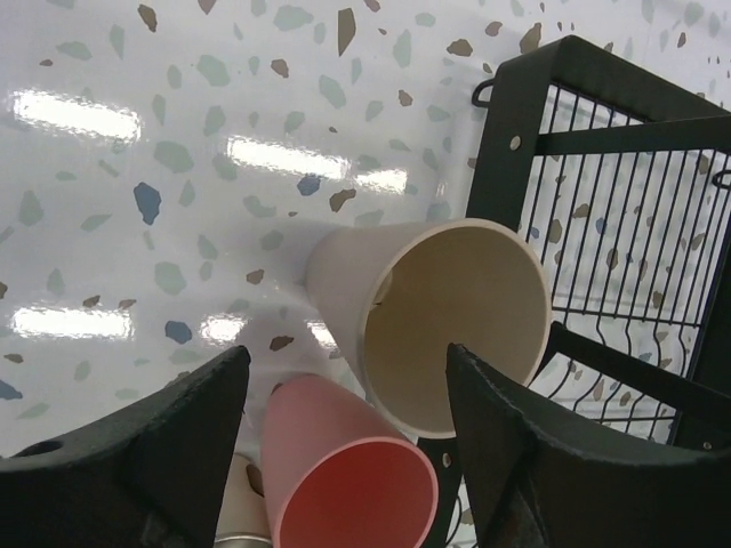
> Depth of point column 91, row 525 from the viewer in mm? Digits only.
61
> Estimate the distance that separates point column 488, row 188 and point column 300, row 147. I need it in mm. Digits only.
114
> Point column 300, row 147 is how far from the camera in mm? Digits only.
260
